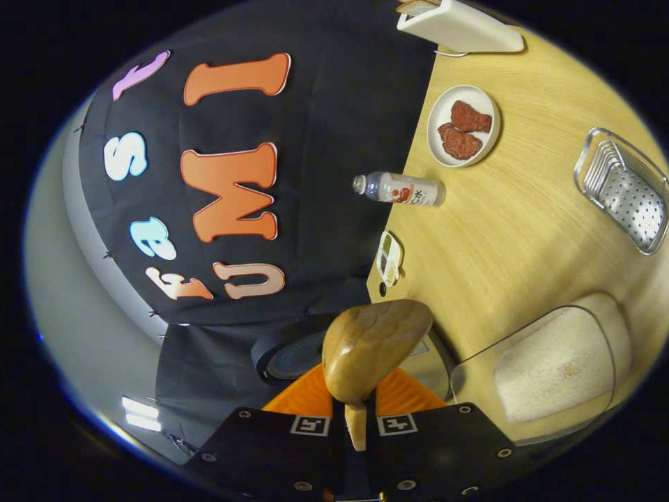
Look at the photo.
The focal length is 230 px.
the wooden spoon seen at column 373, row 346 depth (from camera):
7.8 cm
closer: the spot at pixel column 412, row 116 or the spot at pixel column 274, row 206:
the spot at pixel column 412, row 116
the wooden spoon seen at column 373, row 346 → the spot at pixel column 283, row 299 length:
104.6 cm
